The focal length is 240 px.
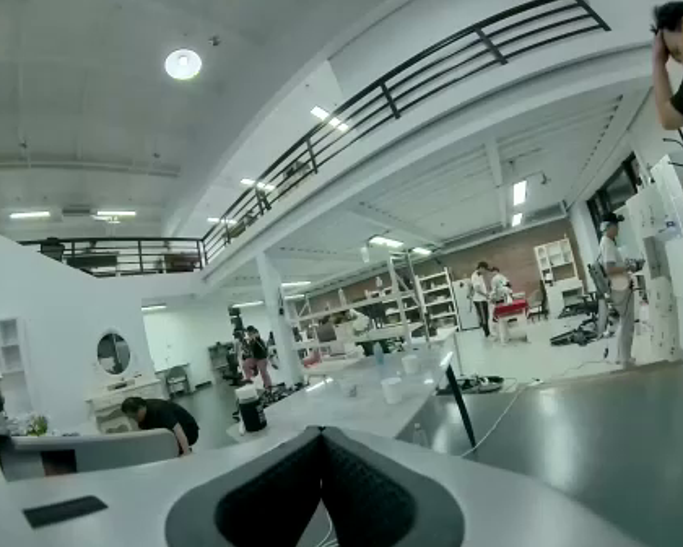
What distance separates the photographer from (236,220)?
16.366ft

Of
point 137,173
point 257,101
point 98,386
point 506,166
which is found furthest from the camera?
point 137,173

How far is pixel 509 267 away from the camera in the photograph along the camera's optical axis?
18.567ft

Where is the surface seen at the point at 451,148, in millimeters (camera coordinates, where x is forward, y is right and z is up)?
(2203, 1051, 1211)

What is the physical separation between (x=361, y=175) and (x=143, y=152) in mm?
5619

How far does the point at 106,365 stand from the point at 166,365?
8.025 feet

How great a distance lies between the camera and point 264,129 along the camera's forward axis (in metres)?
4.822

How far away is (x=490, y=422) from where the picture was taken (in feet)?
4.914

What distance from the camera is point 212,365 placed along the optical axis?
519.9 cm

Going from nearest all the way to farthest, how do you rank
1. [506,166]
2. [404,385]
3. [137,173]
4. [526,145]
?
1. [404,385]
2. [526,145]
3. [506,166]
4. [137,173]

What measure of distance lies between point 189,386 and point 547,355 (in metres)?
6.924

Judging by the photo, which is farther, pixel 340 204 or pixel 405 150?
pixel 340 204

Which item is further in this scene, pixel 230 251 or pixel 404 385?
pixel 230 251

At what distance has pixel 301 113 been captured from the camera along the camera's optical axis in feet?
15.828

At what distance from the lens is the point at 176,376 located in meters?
4.459

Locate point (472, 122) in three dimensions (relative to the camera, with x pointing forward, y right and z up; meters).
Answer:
(1.999, 1.194, 1.399)

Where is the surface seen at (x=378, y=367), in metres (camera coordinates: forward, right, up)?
(1.312, 0.213, -0.523)

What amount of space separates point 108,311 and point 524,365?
19.606 ft

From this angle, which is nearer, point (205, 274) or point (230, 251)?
point (230, 251)

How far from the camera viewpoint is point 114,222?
585.6 cm

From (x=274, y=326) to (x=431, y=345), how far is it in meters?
2.360

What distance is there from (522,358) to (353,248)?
4257 millimetres

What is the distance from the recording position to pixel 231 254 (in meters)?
4.408
